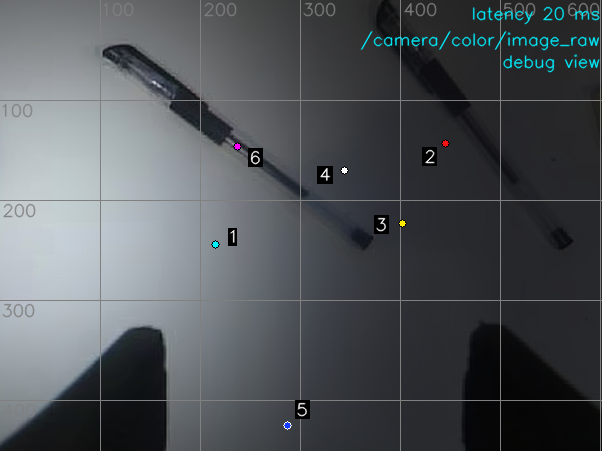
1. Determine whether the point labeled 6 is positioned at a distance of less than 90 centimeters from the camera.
yes
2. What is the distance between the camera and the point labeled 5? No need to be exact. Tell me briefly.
It's roughly 34 centimeters from the lens.
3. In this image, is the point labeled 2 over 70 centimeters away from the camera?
no
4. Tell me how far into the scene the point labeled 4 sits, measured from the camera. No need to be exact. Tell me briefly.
It's 36 centimeters away.
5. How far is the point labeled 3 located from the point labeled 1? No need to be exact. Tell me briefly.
About 9 centimeters, straight-line.
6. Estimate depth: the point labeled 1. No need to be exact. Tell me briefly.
The camera is 35 centimeters from the point labeled 1.
